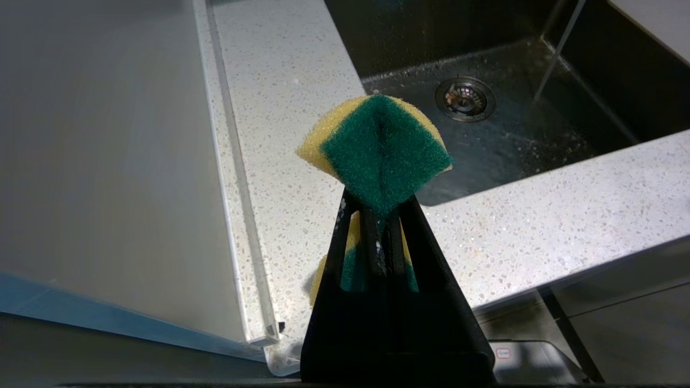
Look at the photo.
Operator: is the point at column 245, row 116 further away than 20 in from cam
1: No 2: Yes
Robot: 1
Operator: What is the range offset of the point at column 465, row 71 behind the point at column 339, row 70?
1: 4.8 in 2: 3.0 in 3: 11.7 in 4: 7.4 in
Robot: 3
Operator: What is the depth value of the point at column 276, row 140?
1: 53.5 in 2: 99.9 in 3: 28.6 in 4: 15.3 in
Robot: 4
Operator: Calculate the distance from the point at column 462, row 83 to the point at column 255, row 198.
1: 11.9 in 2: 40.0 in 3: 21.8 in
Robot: 3
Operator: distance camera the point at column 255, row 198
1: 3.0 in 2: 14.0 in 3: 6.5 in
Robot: 2
